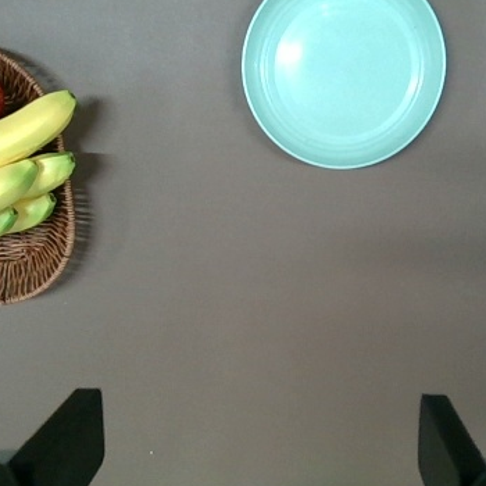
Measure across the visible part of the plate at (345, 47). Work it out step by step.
Real size ~ 19.8 cm
Edge pixels: (242, 63), (445, 63)
Size in the image = 445 - 242 = 203 px
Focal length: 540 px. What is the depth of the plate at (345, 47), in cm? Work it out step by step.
Depth = focal length * real size / size in the image = 540 * 19.8 / 203 = 52.7 cm
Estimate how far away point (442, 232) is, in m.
0.586
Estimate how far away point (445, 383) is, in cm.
63.3
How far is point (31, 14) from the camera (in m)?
0.548
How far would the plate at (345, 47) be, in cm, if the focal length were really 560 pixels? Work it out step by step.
Depth = focal length * real size / size in the image = 560 * 19.8 / 203 = 54.6 cm
